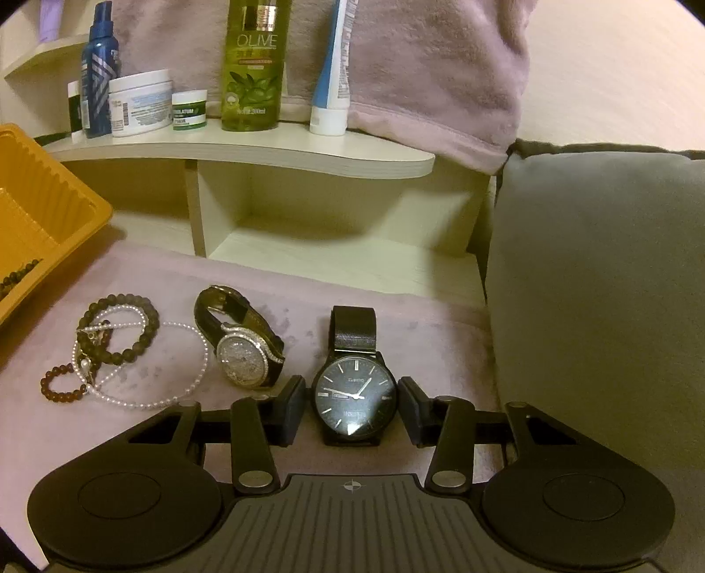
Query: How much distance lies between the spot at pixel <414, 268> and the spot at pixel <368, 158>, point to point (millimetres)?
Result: 124
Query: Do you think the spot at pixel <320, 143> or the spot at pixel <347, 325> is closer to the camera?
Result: spot at pixel <347, 325>
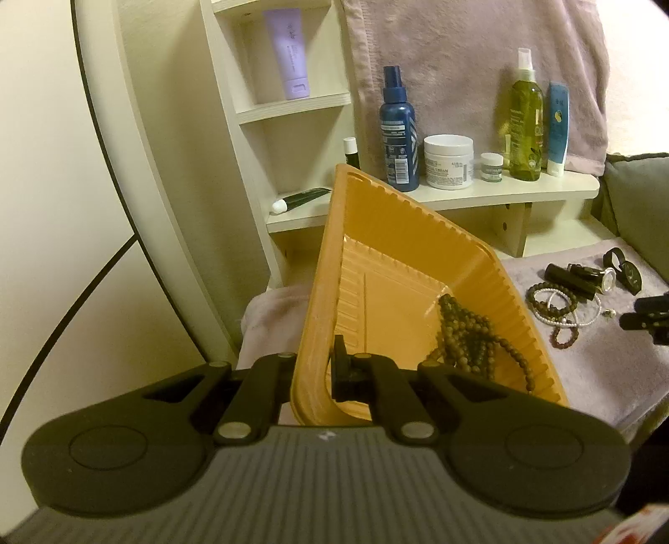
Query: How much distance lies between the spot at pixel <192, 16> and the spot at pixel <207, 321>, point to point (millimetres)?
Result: 491
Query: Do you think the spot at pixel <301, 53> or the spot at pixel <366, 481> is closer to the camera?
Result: spot at pixel <366, 481>
